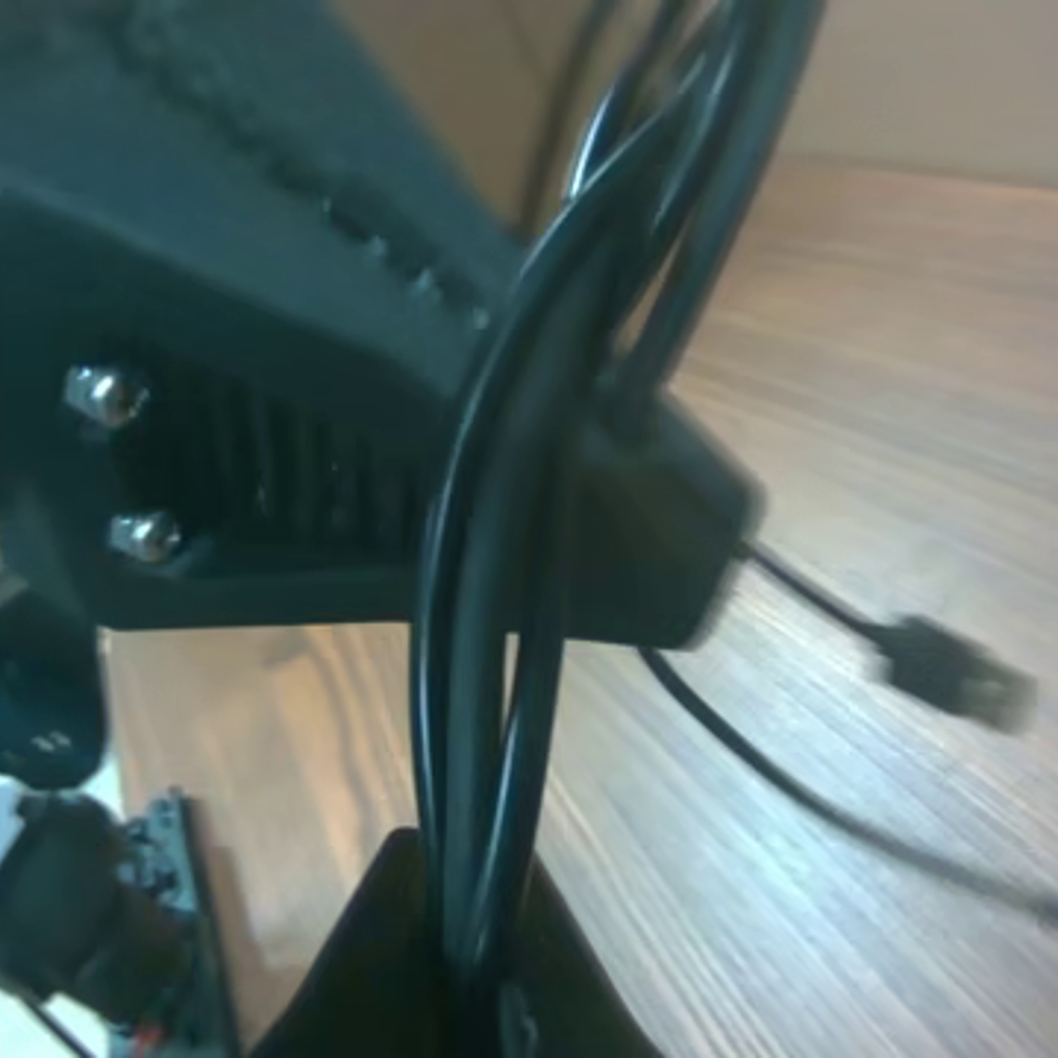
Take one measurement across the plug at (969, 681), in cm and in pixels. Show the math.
Real span ≈ 7.9 cm
Edge pixels: (874, 635), (1032, 713)
Span in the image = √((1032 − 874)² + (713 − 635)²) = 176 px
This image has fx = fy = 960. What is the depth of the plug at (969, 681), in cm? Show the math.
Depth = focal length × real span / span in the image = 960 × 7.9 / 176 = 43.1 cm
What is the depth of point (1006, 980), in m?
0.346
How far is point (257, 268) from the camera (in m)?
0.082
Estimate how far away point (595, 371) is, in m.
0.085
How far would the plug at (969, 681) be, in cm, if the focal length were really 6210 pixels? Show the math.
Depth = focal length × real span / span in the image = 6210 × 7.9 / 176 = 278.7 cm
